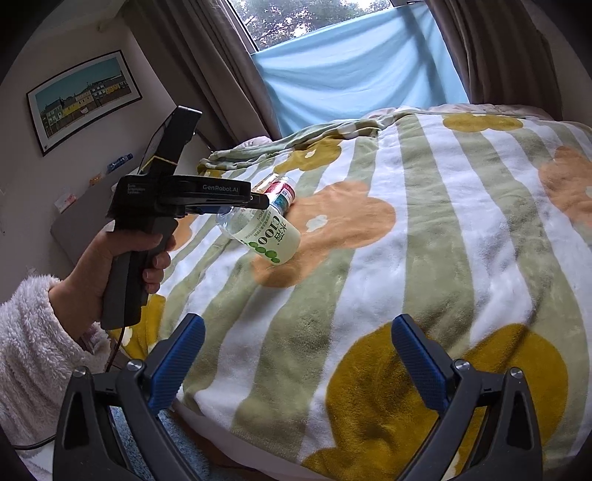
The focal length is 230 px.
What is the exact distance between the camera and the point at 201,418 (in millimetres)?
191

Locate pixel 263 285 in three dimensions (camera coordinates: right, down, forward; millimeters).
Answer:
(-45, 46, 308)

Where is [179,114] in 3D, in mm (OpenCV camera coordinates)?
(-106, -125, 158)

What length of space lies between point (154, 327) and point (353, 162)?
56.0 cm

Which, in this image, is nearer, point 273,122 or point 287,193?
point 287,193

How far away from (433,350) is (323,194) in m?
0.405

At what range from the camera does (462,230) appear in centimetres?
21.9

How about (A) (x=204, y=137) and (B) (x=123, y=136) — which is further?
(A) (x=204, y=137)

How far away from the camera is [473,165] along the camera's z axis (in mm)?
297

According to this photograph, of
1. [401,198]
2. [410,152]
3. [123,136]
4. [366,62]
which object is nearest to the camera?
[401,198]

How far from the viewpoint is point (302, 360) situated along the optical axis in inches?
7.86

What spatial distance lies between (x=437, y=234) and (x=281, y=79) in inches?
47.60

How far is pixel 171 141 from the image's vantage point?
15.8 centimetres

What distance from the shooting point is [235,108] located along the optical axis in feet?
3.332

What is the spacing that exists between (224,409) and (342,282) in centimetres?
18.9

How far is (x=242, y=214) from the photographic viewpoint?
26.9 cm

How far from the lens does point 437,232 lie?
23.7 cm
